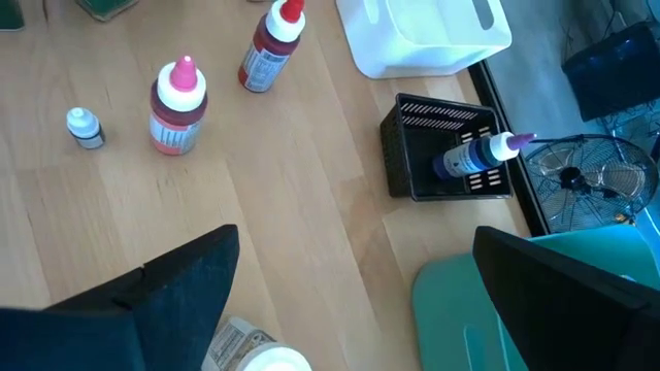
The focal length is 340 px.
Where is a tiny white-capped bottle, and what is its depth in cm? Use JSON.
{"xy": [84, 124], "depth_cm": 22.3}
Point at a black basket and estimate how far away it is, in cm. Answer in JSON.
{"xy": [429, 125], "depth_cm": 41.1}
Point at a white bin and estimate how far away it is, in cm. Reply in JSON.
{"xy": [393, 39], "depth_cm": 33.3}
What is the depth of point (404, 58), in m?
0.359
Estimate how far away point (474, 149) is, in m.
0.357
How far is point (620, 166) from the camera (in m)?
1.420
